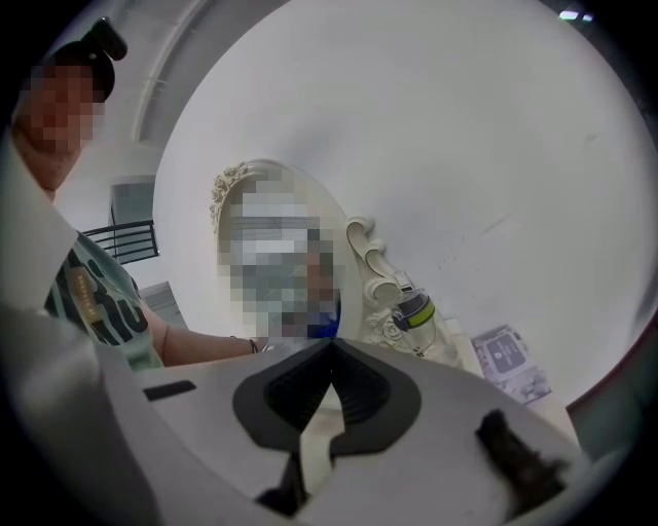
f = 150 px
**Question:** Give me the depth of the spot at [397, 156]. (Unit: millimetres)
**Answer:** 245

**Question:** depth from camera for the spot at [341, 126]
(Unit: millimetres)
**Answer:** 262

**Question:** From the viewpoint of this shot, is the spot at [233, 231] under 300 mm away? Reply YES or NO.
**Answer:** NO

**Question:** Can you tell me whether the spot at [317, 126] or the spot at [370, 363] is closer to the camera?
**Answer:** spot at [370, 363]

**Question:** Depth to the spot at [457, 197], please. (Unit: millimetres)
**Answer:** 230

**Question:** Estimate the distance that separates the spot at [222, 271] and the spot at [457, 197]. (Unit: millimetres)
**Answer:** 747

